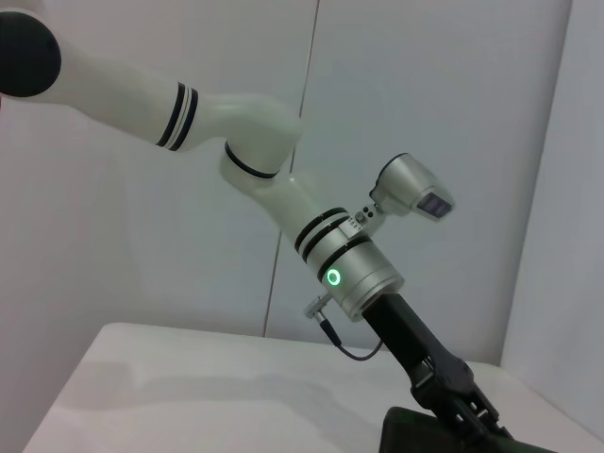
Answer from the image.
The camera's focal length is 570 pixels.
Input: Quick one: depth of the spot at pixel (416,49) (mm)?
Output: I'd say 780 mm.
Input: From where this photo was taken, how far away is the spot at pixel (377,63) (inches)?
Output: That's 30.5 in.
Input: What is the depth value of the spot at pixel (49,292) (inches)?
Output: Its depth is about 29.3 in.
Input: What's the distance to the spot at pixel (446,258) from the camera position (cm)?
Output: I'd say 83.5 cm.
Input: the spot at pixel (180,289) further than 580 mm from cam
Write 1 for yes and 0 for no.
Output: 1
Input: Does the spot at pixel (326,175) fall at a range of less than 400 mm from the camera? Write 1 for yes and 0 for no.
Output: 0
